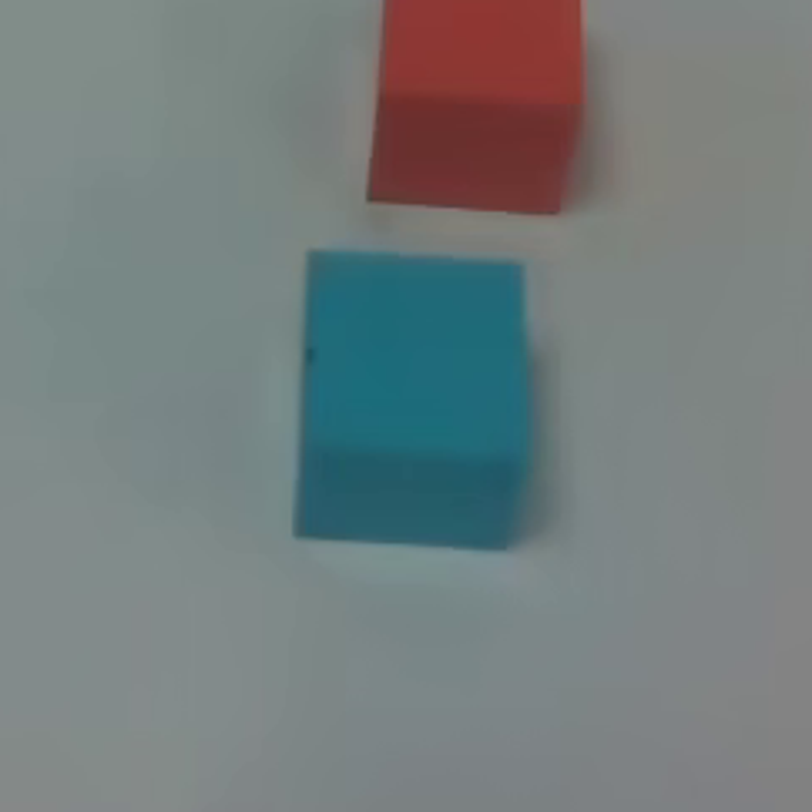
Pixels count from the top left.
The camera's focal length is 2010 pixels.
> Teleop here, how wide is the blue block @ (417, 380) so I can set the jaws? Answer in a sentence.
It measures about 3.9 cm.
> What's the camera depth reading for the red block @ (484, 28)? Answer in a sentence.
The red block @ (484, 28) sits about 39.0 cm away.
